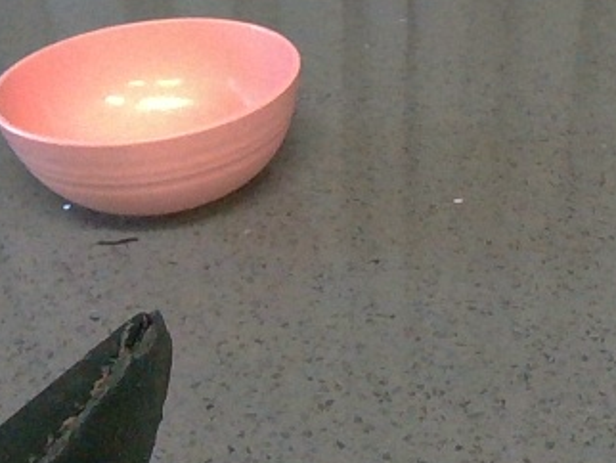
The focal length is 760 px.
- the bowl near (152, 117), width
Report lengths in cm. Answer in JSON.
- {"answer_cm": 11.9}
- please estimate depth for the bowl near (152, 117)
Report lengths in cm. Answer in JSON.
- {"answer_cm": 40.2}
